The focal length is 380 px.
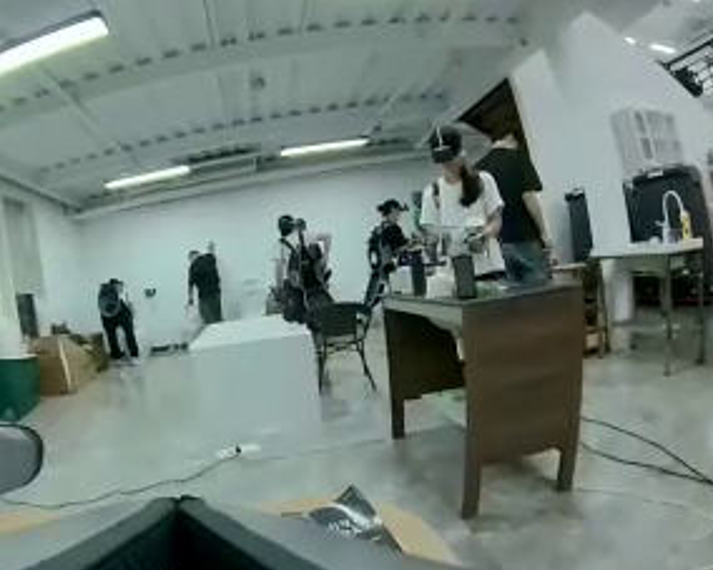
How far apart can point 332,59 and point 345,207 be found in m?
2.062

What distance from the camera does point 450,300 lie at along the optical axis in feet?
4.306

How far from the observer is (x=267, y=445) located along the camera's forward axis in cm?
193.8

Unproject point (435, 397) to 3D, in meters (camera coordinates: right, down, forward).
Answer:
(0.408, 0.543, 1.946)

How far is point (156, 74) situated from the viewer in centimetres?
255.0

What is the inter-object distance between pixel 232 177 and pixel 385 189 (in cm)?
208.7

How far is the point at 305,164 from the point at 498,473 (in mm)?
4265

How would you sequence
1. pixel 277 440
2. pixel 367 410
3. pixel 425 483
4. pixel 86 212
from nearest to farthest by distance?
pixel 425 483
pixel 277 440
pixel 367 410
pixel 86 212

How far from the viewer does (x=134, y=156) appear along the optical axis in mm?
3805

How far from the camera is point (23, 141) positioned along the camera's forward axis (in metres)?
2.627

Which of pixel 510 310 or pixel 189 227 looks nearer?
pixel 510 310

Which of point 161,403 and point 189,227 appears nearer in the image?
point 161,403

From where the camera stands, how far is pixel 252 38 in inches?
108.71

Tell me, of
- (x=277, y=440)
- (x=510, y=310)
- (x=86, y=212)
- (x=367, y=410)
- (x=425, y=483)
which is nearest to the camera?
(x=510, y=310)

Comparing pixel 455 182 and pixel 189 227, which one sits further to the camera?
pixel 189 227

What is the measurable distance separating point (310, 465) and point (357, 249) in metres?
3.790

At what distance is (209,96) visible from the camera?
340.6cm

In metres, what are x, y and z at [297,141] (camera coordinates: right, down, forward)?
(-0.646, -1.803, 4.672)

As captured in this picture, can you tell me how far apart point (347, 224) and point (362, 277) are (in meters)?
0.727

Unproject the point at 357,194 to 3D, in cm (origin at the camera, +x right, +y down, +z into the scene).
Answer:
(5.0, -120.1, 523.6)

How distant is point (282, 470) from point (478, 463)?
2.916 ft

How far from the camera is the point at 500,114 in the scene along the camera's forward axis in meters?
4.841

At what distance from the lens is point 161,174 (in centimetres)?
404.7
